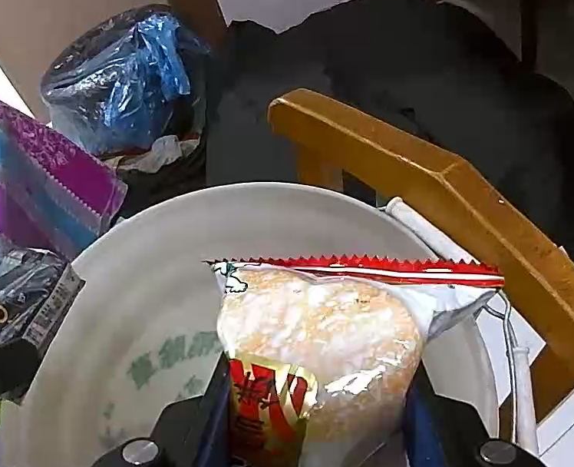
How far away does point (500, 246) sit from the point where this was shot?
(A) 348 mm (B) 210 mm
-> (B) 210 mm
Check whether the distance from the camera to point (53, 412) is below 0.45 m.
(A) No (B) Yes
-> (B) Yes
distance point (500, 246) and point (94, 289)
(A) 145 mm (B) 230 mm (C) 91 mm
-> (B) 230 mm
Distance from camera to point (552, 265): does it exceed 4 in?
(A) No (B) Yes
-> (B) Yes
